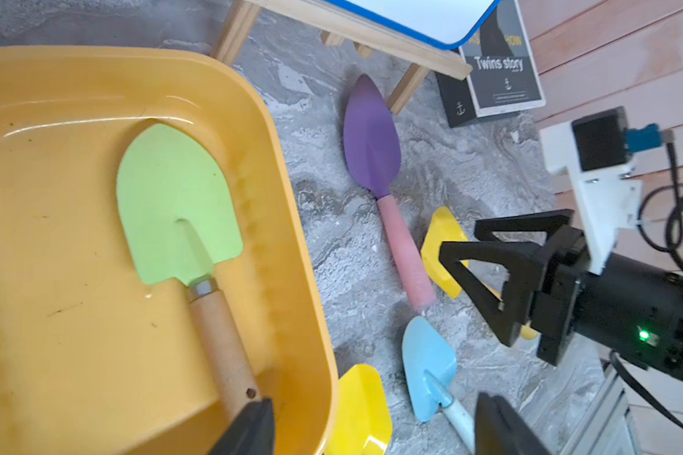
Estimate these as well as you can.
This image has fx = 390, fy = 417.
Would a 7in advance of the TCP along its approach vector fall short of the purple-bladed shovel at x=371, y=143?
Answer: yes
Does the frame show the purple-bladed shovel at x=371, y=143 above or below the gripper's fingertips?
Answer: above
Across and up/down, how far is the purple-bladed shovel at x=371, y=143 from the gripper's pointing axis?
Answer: left by 0.1in / down by 1.8in
